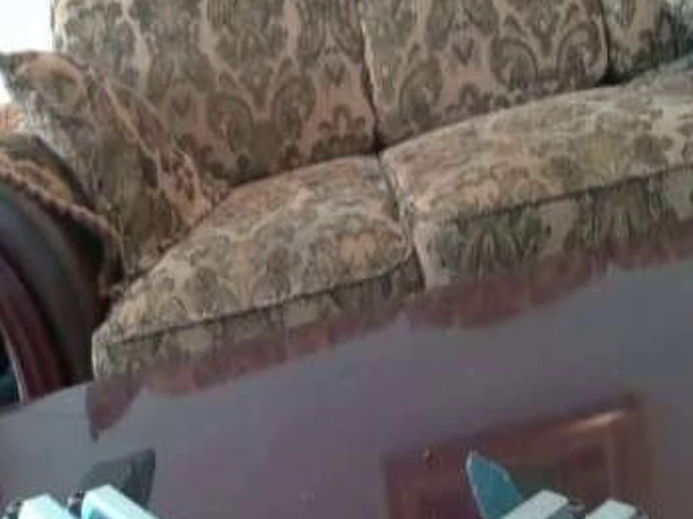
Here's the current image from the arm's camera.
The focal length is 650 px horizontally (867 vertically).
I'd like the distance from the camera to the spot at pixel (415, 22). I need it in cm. ~152.9 cm
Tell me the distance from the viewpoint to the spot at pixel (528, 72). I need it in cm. ~152.4 cm
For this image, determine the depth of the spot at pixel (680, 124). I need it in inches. ~41.4 in
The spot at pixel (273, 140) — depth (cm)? ~151.7 cm
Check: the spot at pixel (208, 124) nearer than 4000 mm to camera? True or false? true
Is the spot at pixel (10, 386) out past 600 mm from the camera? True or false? true
